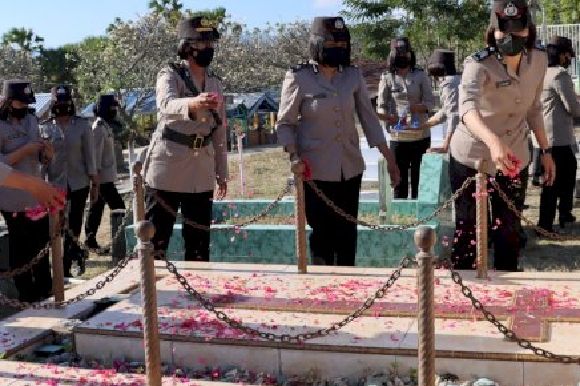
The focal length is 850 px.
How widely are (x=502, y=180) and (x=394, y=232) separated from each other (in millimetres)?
1418

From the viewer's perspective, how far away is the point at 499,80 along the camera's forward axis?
564 cm

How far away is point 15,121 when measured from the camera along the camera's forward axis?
7028mm

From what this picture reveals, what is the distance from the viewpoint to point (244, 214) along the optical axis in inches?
348

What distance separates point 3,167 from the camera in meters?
4.48

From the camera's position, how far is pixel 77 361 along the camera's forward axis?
4.90m

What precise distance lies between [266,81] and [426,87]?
85.4 feet

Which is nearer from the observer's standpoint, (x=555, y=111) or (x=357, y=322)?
(x=357, y=322)

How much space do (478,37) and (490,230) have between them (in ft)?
63.0

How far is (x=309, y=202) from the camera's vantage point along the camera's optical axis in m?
6.33

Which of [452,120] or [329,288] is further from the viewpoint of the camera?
[452,120]

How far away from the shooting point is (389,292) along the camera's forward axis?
17.7ft

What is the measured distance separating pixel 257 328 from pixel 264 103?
72.8 ft

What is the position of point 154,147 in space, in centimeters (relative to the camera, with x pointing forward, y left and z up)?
(622, 98, 34)

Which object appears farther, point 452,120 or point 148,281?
point 452,120

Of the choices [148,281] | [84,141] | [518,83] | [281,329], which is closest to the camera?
[148,281]

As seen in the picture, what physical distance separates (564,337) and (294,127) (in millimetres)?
2601

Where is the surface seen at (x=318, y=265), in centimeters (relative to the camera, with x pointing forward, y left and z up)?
(636, -21, -54)

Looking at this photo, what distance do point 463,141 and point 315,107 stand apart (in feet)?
3.55

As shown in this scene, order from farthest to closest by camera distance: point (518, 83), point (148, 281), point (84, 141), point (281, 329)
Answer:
point (84, 141)
point (518, 83)
point (281, 329)
point (148, 281)

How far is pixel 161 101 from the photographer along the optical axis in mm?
5951

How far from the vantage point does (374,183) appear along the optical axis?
40.8ft

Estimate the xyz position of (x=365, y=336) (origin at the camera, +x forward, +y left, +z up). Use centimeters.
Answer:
(456, -40, -76)
